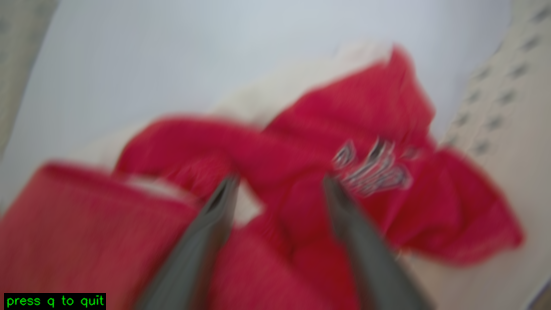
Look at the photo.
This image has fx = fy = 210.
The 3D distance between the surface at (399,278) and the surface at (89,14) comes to 16.3 centimeters.
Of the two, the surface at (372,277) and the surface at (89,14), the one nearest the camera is the surface at (372,277).
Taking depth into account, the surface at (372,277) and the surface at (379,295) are 0.5 centimeters apart.
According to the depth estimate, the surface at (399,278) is 5.6 centimeters from the camera.
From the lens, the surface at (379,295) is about 5.5 centimeters away.
